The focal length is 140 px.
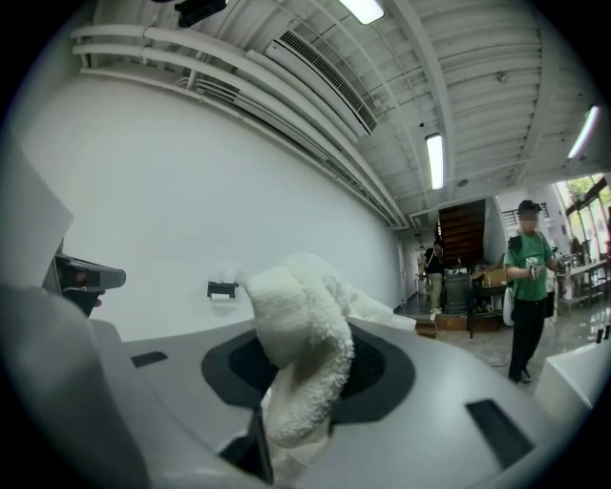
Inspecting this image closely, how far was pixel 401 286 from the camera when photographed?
152.70 inches

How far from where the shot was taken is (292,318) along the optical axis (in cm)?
7.1

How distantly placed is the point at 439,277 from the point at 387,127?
324.7 centimetres

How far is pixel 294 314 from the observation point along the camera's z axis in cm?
7.2

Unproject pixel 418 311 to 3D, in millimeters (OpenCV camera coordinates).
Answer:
(2745, 1654, 2873)

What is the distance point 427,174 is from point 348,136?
5.865 feet

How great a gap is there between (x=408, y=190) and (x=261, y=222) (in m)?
2.966

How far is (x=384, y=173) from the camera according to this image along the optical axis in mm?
2176

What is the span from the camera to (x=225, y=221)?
905 mm

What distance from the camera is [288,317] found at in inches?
2.81

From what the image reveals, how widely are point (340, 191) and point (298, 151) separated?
0.912 m

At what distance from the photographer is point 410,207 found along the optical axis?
3.018m

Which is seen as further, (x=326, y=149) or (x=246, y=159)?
(x=326, y=149)

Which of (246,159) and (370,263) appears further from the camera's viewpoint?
(370,263)

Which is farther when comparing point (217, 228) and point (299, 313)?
point (217, 228)

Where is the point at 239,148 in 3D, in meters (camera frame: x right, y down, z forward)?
(-0.589, -0.829, 1.028)

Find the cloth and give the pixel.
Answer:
(303, 345)

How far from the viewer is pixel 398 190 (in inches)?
101.37
